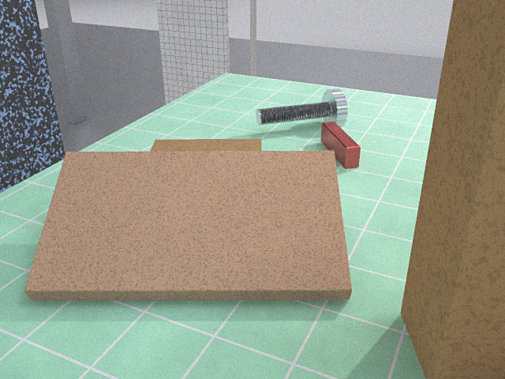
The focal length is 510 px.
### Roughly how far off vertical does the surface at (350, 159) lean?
0 degrees.

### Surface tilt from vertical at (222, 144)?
90 degrees.

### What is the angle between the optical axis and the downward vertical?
62 degrees.

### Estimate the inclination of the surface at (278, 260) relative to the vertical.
66 degrees.

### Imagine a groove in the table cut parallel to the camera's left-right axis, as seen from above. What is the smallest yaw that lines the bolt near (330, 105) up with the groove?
17 degrees.

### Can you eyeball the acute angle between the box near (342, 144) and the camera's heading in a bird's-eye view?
13 degrees.

